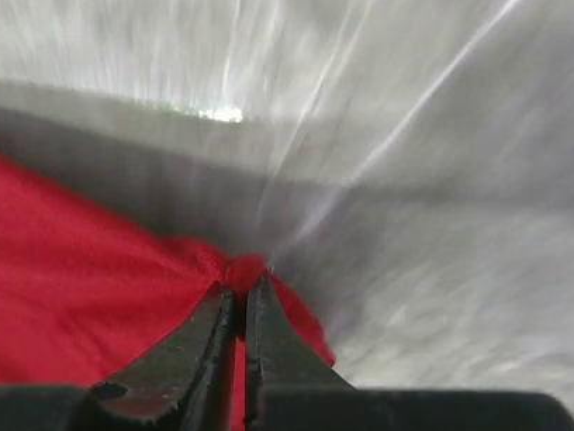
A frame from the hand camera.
Prompt: I want to know how far the surface at (x=196, y=202) is from the camera. Give it in centimeters. Roughly is fine. Tell me briefly.
Response: Looks like 19 cm.

Prompt: Compute the depth of the surface at (x=563, y=20) in camera coordinates. Give it in centimeters. Roughly is fine. Answer in a sentence.
Response: The camera is 14 cm from the surface at (x=563, y=20).

Prompt: Give me the direct distance from the surface at (x=521, y=188) to the surface at (x=41, y=358). Give it in centimeters. Roughly is fine. Tell me briefly.
Response: approx 20 cm

Prompt: What's the z-distance of the surface at (x=521, y=188) from the camera in centimeters? Roughly is fine. Answer in a sentence.
Response: It's roughly 16 cm from the lens.

